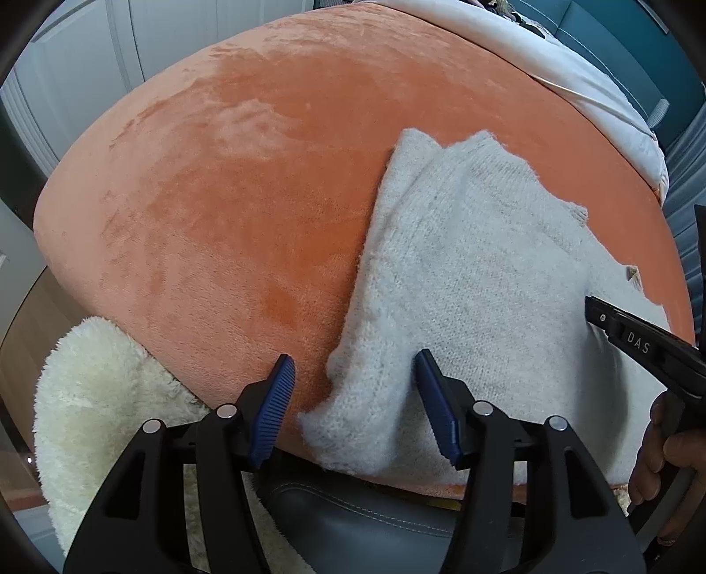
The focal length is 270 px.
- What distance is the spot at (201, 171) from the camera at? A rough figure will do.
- ~147 mm
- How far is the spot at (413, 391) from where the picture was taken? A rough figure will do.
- ~111 mm
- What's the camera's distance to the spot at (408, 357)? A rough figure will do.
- ~114 mm
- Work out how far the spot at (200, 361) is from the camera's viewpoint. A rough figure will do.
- ~112 mm
